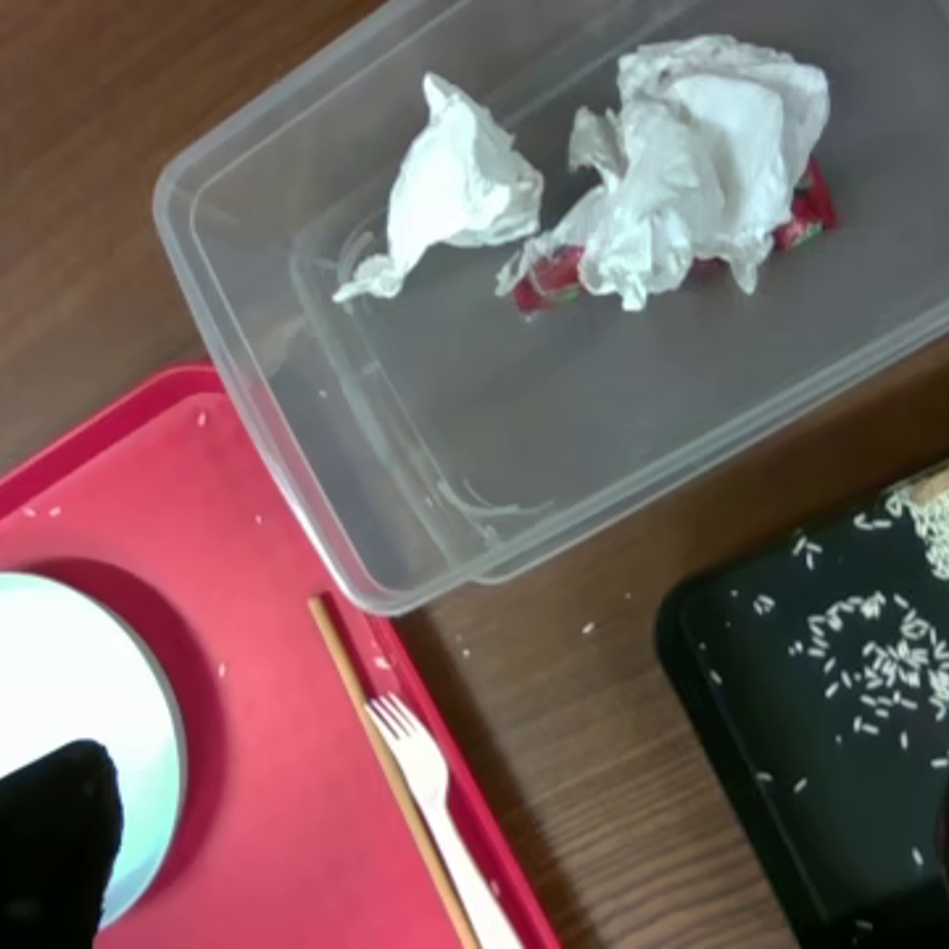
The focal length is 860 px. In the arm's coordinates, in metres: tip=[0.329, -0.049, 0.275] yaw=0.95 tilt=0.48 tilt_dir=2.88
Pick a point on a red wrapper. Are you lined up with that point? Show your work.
Red wrapper: pixel (541, 283)
Where the gripper would land: (647, 562)
Gap right in the image ≈ -0.043 m
Gap up in the image ≈ 0.118 m
Image right, in the arm's axes = (cos(yaw), sin(yaw)) = (cos(0.95), sin(0.95)) = (0.582, 0.813)
Image up, in the arm's axes = (-sin(yaw), cos(yaw)) = (-0.813, 0.582)
Move = gap right × image right + gap up × image up = -0.043 × (0.582, 0.813) + 0.118 × (-0.813, 0.582) = (-0.121, 0.034) m
New position = tip + move = (0.329, -0.049) + (-0.121, 0.034) = (0.208, -0.015) m
Distance to move = √((-0.121)² + 0.034²) = 0.126 m
Lined up (within 0.02 m)? 0.126 ≥ 0.02, so no
